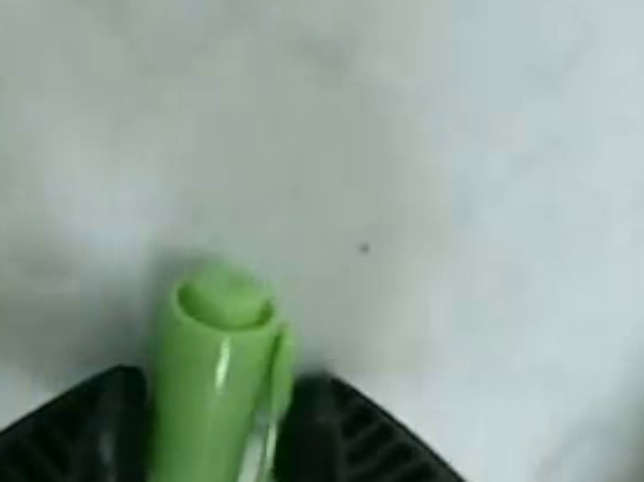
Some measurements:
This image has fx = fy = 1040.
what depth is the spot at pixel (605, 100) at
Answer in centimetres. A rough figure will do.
12cm.

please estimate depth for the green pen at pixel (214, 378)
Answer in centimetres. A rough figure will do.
It's 13cm away.

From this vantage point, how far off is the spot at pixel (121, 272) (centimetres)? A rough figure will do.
13cm or so.

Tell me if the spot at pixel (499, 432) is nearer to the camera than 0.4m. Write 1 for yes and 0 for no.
1

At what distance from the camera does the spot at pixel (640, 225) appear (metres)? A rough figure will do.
Approximately 0.13m.

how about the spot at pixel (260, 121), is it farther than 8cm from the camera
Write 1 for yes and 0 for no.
1

